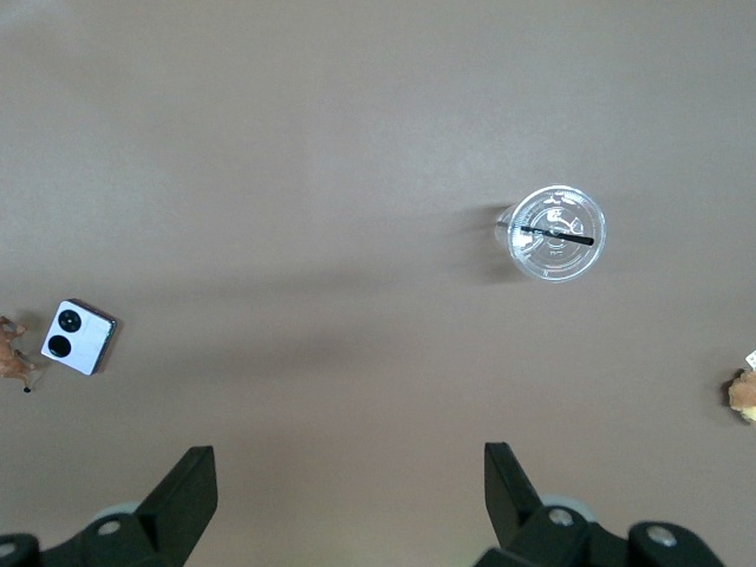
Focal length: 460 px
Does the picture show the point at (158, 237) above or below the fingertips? Above.
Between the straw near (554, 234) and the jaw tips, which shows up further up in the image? The straw near (554, 234).
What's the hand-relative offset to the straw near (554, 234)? Right by 0.188 m, up by 0.076 m, forward by 0.304 m.
